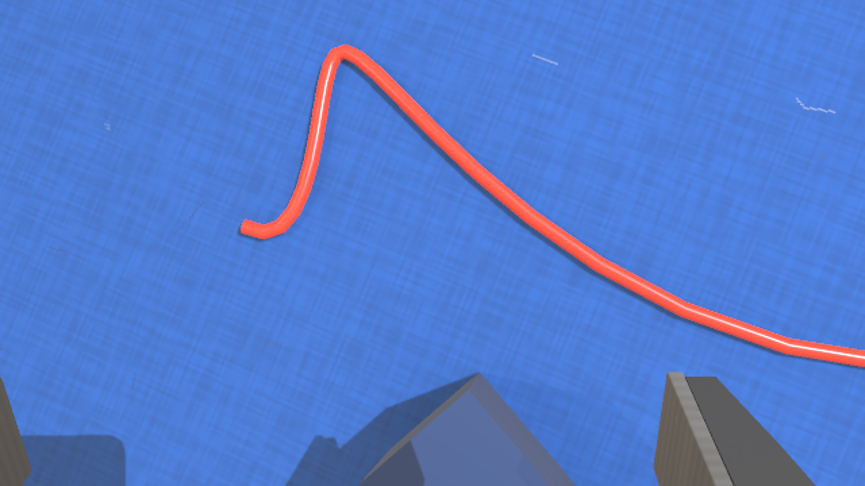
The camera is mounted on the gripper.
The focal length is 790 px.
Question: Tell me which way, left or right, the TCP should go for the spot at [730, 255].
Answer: right

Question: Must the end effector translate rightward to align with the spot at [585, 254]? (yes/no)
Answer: yes

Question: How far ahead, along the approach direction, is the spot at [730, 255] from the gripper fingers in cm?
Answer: approx. 12.8 cm

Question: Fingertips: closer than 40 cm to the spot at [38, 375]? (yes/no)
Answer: yes

